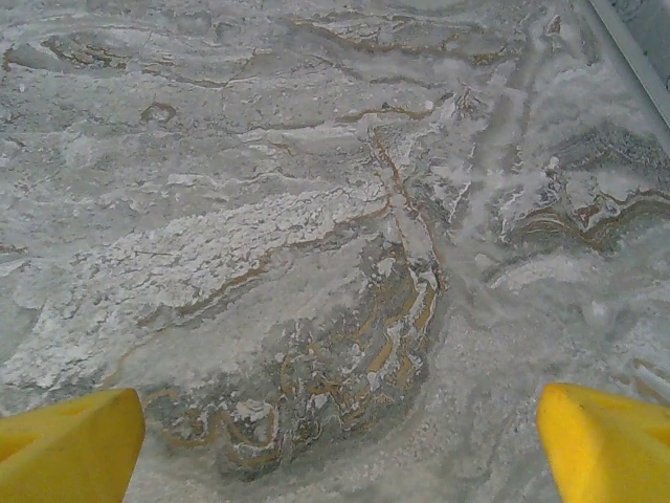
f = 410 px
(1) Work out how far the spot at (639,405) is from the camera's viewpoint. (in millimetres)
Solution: about 78 mm
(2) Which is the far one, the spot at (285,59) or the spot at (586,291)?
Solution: the spot at (285,59)
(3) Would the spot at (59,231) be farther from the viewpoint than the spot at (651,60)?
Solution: no
